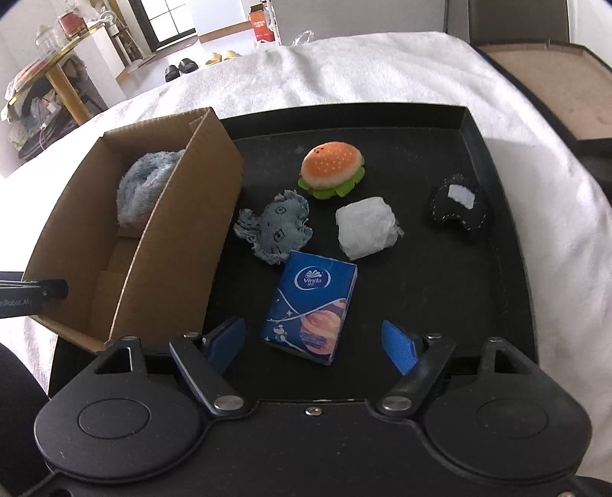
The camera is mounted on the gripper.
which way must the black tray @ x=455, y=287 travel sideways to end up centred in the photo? left
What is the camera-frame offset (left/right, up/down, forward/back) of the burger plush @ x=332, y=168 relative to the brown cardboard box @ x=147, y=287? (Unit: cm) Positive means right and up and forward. [10, 8, 8]
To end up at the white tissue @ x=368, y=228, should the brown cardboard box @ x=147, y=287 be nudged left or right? right
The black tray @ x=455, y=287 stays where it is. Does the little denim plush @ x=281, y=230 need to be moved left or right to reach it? right
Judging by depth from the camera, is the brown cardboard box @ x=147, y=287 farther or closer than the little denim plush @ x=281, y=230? closer
